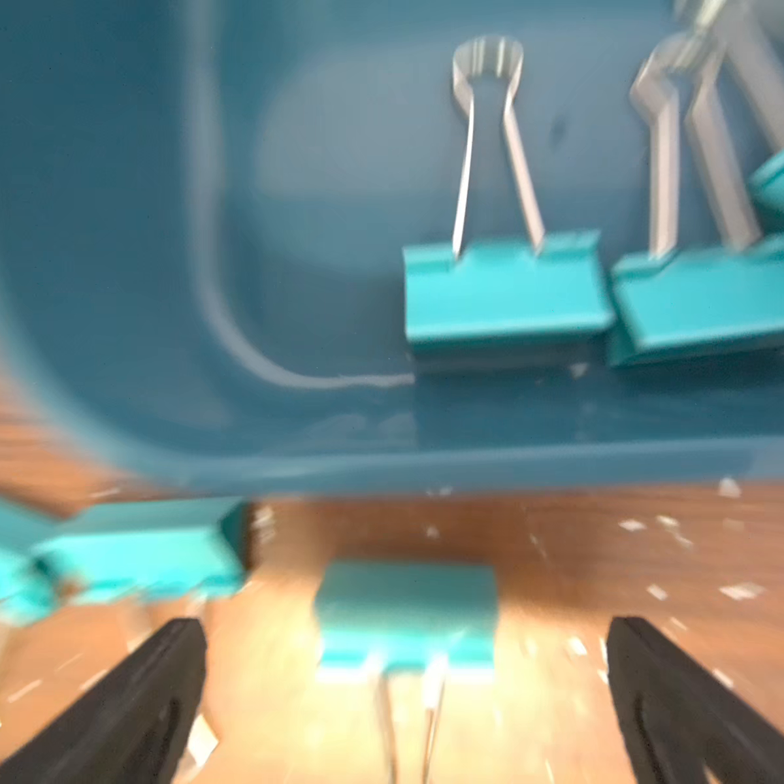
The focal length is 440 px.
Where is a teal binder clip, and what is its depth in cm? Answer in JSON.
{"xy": [508, 289], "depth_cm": 12.1}
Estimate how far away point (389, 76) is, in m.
0.140
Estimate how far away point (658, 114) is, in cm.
13.0
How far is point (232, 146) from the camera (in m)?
0.143
